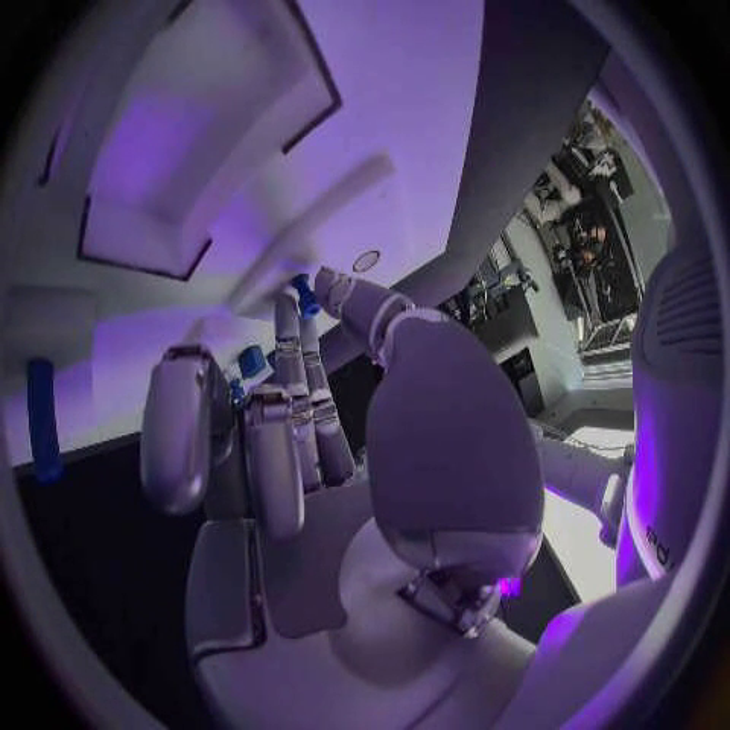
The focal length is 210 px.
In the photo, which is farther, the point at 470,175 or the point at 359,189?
the point at 470,175

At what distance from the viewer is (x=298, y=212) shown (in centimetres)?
8.0

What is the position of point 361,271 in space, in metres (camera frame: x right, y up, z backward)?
(0.001, 0.057, -0.151)

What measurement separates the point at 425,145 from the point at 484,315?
1.544m

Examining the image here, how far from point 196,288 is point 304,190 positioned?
6.4 cm

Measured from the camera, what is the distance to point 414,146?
0.240ft

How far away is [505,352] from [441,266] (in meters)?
1.332

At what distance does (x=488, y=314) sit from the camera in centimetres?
131.0

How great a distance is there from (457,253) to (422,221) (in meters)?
0.149

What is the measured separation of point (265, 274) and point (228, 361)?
0.096 metres

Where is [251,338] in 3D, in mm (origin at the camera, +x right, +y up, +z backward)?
(-87, 17, -152)

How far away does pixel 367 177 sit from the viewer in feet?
0.262

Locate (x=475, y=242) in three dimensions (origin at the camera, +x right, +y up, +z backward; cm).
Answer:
(16.3, 13.8, -24.3)

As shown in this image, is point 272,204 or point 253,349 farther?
point 253,349

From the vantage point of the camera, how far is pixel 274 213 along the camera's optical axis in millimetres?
74

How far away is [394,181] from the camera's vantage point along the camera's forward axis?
0.294 feet

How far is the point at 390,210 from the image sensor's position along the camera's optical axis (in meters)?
0.109

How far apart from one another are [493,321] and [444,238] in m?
1.420

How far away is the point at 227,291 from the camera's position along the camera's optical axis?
97 mm

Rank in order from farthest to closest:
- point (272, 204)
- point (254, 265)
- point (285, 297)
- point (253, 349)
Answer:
point (253, 349), point (285, 297), point (254, 265), point (272, 204)

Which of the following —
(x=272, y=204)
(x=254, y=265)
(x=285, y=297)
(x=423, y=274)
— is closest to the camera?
(x=272, y=204)

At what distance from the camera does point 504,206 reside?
0.173 meters

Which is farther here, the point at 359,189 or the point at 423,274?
the point at 423,274
